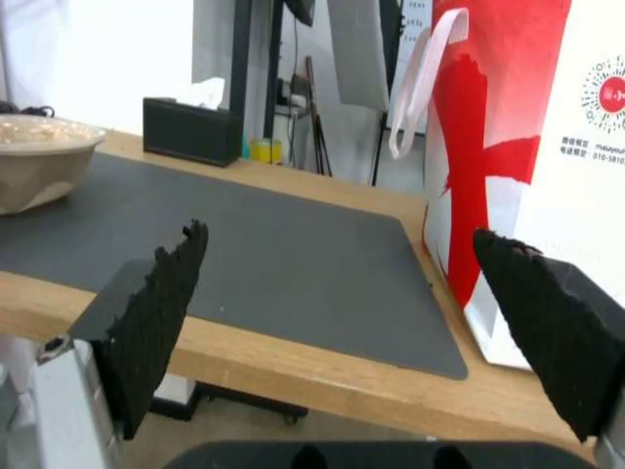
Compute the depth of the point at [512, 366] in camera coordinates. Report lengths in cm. Roughly 31.9cm
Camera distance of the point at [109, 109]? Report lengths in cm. Roughly 88.0cm
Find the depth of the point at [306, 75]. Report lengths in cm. Roughly 285.3cm
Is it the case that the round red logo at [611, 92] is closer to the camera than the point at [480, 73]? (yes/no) Yes
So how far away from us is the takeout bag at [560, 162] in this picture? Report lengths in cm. Roughly 25.7cm
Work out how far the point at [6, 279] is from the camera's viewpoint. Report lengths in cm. Roughly 30.8cm
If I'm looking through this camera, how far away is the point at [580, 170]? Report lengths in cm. Roughly 25.5cm
